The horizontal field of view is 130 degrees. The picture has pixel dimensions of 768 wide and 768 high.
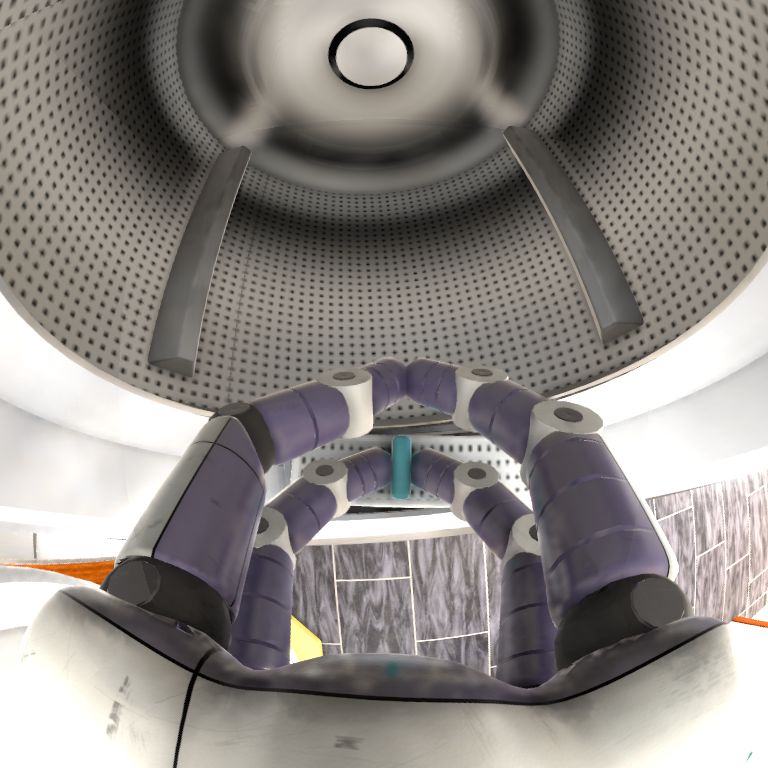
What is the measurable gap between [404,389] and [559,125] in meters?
0.40

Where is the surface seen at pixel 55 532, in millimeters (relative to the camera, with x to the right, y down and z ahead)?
(-223, 101, 134)

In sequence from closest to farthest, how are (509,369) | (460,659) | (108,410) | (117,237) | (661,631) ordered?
(661,631), (108,410), (117,237), (509,369), (460,659)

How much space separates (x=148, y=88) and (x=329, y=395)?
0.38 meters

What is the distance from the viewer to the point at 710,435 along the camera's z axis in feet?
0.45

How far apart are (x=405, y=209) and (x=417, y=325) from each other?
0.21 m

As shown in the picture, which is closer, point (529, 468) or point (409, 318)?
point (529, 468)

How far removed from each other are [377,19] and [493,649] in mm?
1807

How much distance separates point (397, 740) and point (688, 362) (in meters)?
0.22

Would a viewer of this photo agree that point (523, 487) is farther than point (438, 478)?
Yes

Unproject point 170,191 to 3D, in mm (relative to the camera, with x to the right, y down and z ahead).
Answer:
(-227, -205, 268)

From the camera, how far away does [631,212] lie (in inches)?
8.90

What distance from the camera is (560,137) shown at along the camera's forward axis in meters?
0.30

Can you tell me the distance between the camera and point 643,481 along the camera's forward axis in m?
0.20

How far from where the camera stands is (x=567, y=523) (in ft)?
0.22

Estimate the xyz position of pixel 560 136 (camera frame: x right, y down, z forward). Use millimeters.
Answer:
(217, -304, 295)

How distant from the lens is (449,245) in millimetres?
414

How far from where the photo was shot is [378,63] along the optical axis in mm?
260

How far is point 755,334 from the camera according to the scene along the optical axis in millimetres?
93

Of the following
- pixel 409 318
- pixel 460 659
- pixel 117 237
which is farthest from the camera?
pixel 460 659

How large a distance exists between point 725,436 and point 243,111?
22.65 inches

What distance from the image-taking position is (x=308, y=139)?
36.3cm
